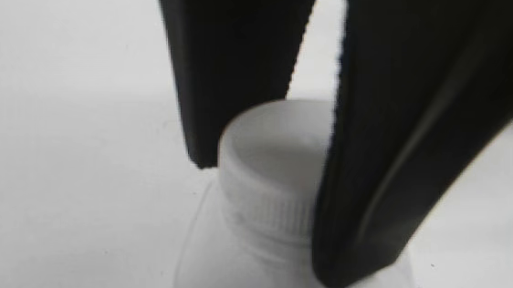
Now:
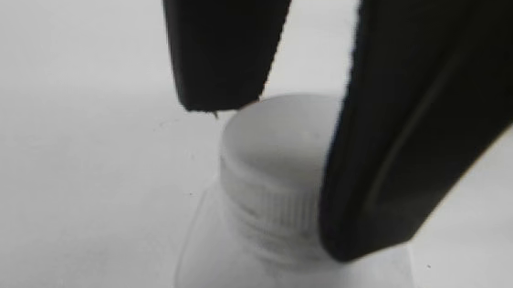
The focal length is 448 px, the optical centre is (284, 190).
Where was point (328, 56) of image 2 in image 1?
[330, 56]
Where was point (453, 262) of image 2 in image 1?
[455, 261]
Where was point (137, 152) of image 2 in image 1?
[141, 152]
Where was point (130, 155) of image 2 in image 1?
[133, 155]
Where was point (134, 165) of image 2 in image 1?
[138, 165]
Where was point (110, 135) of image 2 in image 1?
[114, 135]
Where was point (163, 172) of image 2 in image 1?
[167, 172]
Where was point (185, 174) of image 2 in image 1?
[189, 174]
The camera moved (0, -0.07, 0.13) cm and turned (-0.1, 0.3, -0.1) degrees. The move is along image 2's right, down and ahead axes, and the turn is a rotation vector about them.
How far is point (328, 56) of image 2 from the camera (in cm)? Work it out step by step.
Match in image 1: (330, 56)
Lens distortion: small
Corrected for the turn = (330, 56) rotated by (0.1, -0.3, 0.1) degrees = (328, 55)
Disparity in y = 55 - 56 = -1 px, too small to triangulate
Depth ≈ 40.3 cm
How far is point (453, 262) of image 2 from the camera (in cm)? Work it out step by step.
Match in image 1: (455, 261)
Lens distortion: small
Corrected for the turn = (455, 261) rotated by (0.1, -0.3, 0.1) degrees = (452, 260)
Disparity in y = 260 - 262 = -2 px, too small to triangulate
Depth ≈ 24.4 cm
